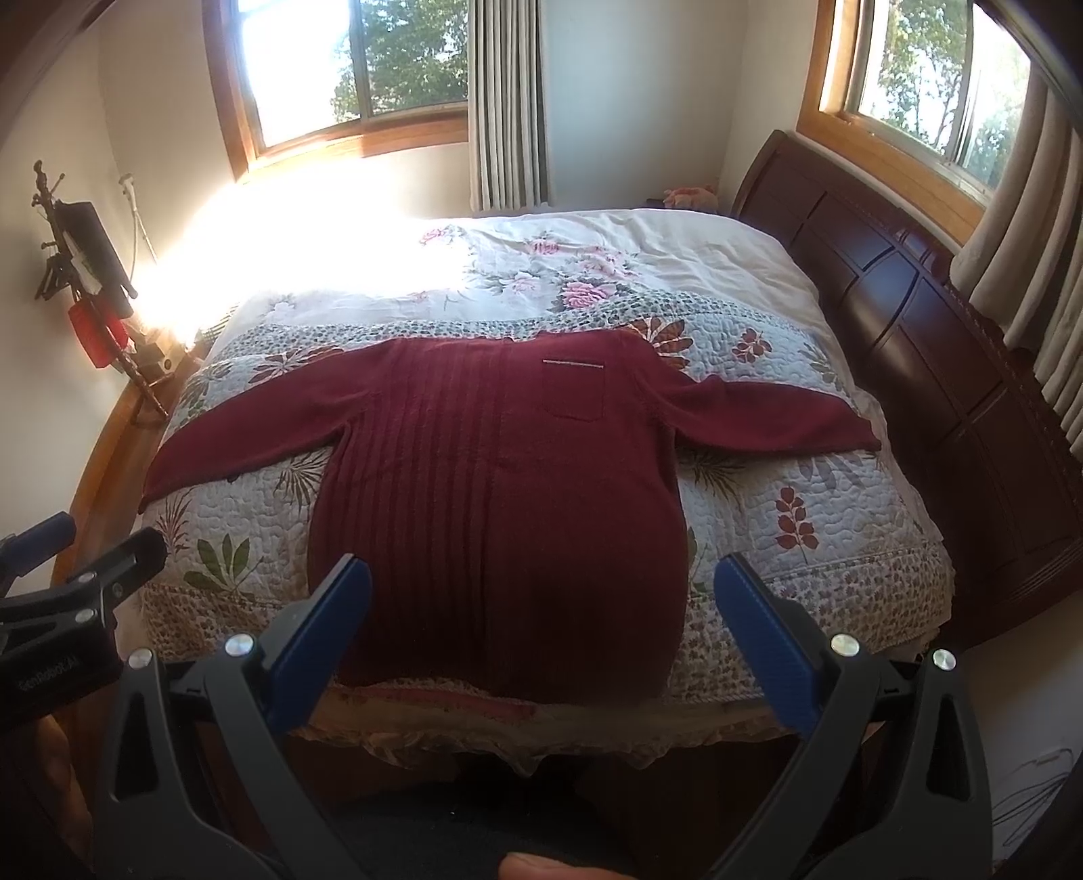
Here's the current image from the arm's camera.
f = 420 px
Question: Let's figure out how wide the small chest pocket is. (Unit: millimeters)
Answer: 85

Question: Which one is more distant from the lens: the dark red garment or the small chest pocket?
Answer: small chest pocket

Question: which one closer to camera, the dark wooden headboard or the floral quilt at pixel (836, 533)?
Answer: floral quilt

